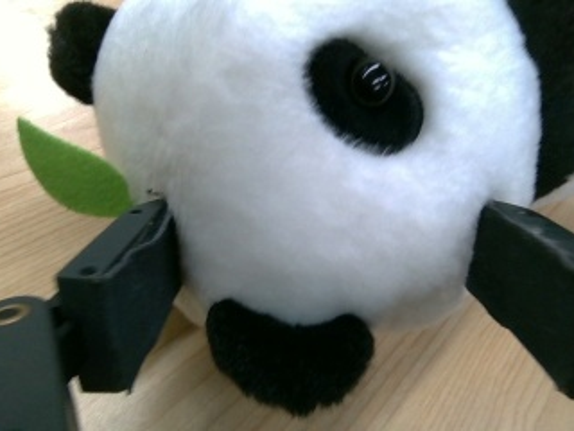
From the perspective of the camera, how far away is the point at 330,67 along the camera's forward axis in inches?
3.04

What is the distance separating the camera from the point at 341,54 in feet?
0.254

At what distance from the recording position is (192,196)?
8.5cm

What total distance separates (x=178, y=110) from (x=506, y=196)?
76 millimetres

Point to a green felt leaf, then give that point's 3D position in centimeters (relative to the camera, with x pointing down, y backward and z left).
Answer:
[70,169], at (-1.2, -10.1, 5.7)

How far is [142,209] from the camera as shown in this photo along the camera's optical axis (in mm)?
87

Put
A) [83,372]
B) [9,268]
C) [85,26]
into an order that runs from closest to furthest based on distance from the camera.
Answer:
[83,372] < [85,26] < [9,268]

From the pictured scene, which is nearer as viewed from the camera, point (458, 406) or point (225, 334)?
point (225, 334)

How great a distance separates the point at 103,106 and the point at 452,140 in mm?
84

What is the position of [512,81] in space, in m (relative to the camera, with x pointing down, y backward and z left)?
(-0.030, -0.087, -0.050)

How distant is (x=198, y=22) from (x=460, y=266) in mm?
80

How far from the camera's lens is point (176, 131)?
8.3 centimetres

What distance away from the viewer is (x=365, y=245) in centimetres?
8.1

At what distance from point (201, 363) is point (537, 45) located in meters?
0.129

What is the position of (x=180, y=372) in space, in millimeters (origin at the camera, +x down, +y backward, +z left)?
(52, -127, 35)

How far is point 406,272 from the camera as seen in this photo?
0.278 ft

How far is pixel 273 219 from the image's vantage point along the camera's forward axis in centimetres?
7.9

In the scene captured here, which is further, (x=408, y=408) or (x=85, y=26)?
(x=408, y=408)
